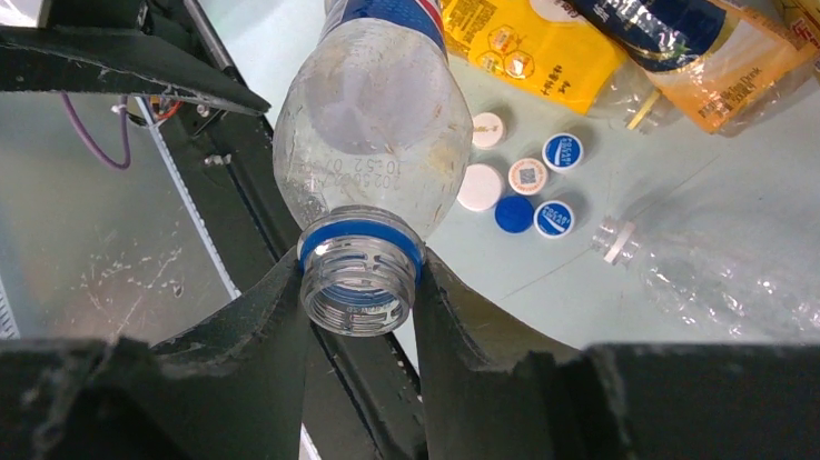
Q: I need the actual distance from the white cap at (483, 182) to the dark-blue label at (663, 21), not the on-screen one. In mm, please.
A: 164mm
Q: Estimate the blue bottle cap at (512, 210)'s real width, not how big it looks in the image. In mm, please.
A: 29mm
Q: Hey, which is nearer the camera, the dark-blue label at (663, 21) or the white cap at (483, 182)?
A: the dark-blue label
